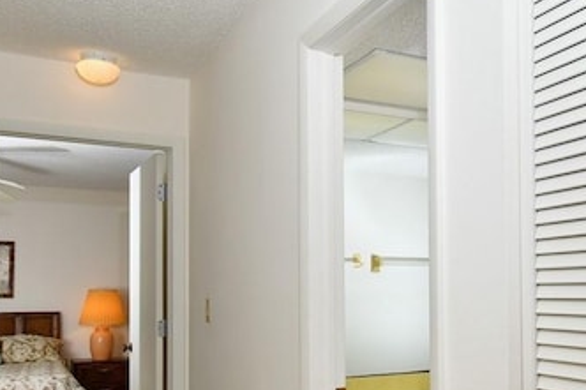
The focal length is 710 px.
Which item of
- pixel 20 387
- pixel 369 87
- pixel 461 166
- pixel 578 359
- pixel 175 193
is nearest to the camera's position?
pixel 578 359

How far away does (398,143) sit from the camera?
3358mm

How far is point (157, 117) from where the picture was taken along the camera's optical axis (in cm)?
397

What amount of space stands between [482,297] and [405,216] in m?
1.98

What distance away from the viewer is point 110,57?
3660 millimetres

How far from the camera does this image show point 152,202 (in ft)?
13.6

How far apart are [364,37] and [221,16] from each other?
1.09 metres

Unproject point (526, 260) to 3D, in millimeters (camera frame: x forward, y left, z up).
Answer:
(1312, -449, -124)

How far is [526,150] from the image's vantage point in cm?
134

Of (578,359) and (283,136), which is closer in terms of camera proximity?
(578,359)

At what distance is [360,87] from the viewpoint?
2.97 m

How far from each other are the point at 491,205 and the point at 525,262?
152 mm

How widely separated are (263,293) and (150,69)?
5.54 ft

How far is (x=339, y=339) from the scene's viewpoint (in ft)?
7.36

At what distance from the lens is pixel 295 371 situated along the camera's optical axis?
2317mm

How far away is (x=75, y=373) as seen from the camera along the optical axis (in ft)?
25.2

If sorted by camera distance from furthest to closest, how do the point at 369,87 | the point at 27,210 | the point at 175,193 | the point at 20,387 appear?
the point at 27,210
the point at 20,387
the point at 175,193
the point at 369,87

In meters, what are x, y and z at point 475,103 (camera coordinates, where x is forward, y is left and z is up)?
(1.49, -0.39, 0.20)

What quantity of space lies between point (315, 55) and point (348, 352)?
1472 millimetres

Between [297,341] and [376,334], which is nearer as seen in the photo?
[297,341]

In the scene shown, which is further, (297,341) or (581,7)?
(297,341)

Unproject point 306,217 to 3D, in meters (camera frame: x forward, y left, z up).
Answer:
(2.29, -0.05, -0.07)

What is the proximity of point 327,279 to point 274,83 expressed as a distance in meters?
0.82
